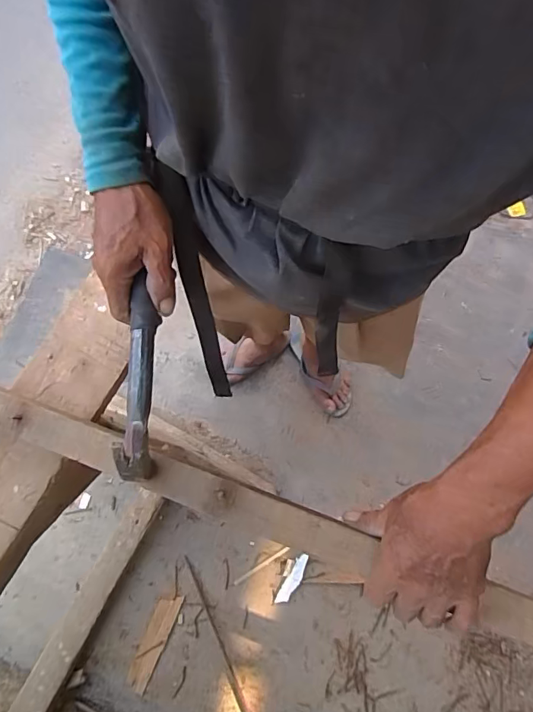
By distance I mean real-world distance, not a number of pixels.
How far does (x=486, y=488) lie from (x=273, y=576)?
96.6cm

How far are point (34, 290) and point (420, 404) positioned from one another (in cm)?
119.8

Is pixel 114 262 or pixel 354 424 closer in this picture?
pixel 114 262

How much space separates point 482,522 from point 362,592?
0.958 meters

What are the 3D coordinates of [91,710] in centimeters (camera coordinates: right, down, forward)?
(-42.2, 85.1, 110.3)

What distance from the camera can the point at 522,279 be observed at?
1.346m

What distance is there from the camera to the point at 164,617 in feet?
3.778

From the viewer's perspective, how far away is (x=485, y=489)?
0.329 m

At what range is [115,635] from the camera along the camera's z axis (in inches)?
44.71

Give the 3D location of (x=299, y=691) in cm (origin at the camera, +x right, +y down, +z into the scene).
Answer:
(8.0, 81.2, 111.2)

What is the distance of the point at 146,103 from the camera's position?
0.394 meters

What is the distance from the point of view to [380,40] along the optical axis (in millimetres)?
175

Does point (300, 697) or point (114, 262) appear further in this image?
point (300, 697)

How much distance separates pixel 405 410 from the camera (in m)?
1.249

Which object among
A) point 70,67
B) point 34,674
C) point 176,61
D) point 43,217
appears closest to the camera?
point 176,61

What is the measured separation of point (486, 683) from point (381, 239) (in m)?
1.262

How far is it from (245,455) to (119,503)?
14.20 inches

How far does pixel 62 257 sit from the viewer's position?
1454 millimetres

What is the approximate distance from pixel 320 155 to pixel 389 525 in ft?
0.993

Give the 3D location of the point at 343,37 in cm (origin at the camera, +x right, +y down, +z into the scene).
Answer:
(3.0, -12.5, 18.1)

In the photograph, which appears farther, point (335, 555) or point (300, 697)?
point (300, 697)

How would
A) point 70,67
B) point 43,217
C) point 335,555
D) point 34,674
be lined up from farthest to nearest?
point 43,217, point 34,674, point 335,555, point 70,67

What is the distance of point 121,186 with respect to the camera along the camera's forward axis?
0.391 m
